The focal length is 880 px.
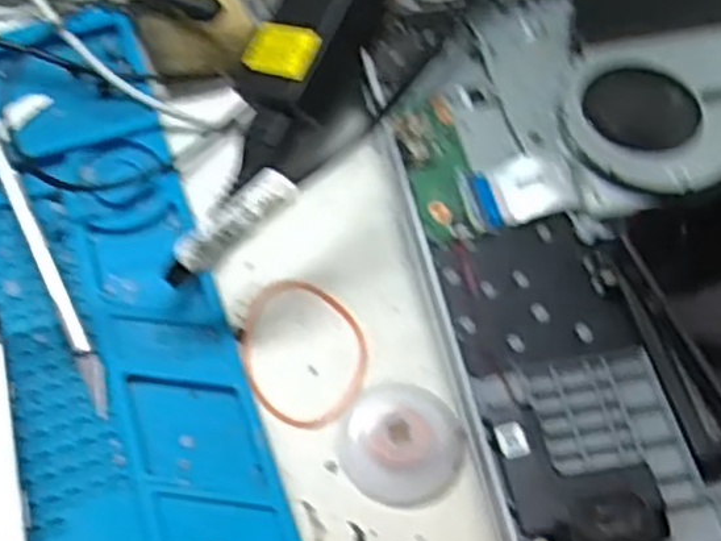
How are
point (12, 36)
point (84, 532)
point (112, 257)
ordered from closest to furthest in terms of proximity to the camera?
point (84, 532) → point (112, 257) → point (12, 36)

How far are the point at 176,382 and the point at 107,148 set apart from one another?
0.372 feet

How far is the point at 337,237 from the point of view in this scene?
1.230 ft

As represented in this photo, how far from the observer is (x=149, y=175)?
1.220 feet

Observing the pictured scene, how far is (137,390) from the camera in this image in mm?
332

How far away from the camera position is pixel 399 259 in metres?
0.371

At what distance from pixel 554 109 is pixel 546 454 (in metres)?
0.149

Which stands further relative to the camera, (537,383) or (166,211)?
(166,211)

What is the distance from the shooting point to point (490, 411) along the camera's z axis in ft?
1.054

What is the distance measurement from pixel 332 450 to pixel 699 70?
0.223 m

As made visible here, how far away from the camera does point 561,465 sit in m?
0.316

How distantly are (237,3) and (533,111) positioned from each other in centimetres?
14.2

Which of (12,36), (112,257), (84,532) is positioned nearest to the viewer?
(84,532)

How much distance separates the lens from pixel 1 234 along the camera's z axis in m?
0.359

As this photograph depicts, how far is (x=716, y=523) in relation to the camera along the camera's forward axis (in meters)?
0.315

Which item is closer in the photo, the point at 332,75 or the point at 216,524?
the point at 216,524

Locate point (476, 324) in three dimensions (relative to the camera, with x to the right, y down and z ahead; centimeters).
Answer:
(4.1, 1.9, 33.9)

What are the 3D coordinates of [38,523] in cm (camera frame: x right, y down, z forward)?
(-11.4, 8.9, 30.7)

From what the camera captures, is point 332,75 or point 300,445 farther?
point 332,75

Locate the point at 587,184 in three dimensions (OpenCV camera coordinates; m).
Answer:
(0.089, -0.035, 0.370)

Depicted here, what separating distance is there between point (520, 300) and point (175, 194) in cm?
14.6

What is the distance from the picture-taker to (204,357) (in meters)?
0.339

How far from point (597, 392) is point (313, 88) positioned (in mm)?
160
